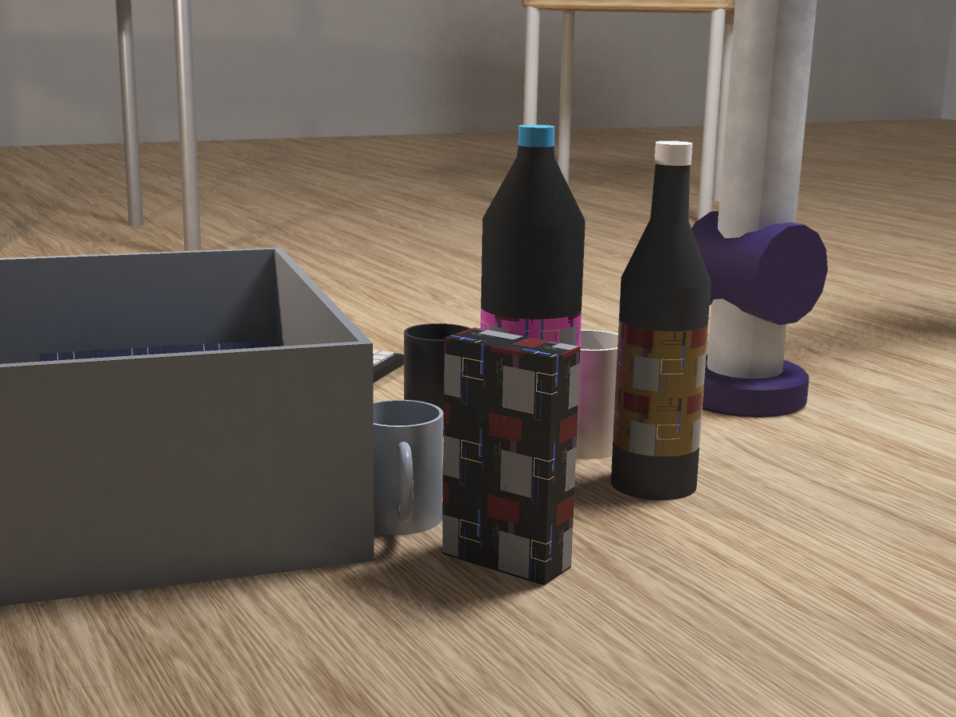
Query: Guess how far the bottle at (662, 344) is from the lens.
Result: 100.8 cm
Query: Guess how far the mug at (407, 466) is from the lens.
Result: 91.7 cm
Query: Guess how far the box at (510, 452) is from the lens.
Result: 87.2 cm
